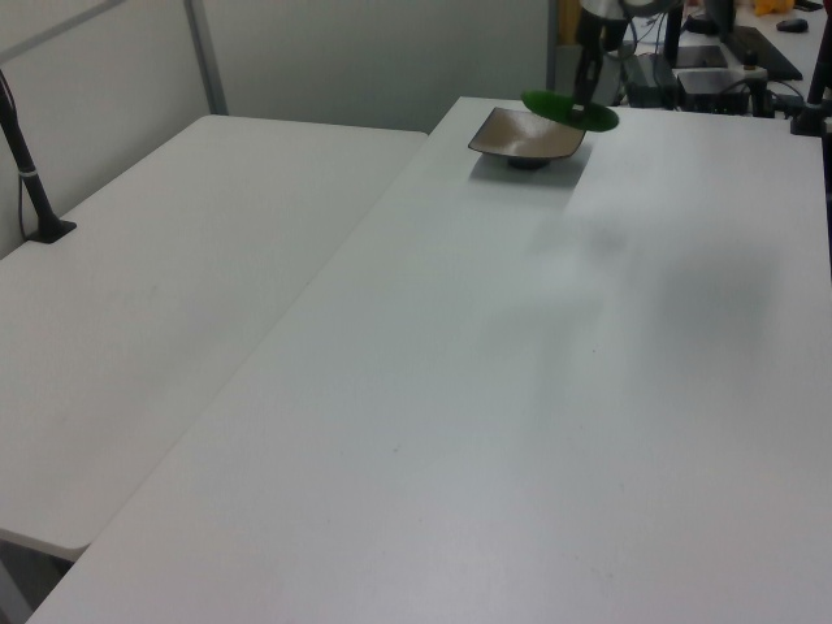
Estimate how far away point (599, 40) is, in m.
1.189
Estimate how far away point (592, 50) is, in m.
1.202
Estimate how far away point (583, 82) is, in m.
1.211
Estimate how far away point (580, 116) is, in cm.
128.5
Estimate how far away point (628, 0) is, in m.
1.029
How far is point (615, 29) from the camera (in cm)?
117.8
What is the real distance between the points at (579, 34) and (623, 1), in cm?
16.9
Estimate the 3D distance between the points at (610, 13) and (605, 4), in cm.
1.6
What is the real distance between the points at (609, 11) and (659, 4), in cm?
14.5
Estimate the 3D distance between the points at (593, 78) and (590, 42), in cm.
5.4
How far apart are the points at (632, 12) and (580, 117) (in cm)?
25.2
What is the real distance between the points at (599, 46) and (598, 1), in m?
0.068
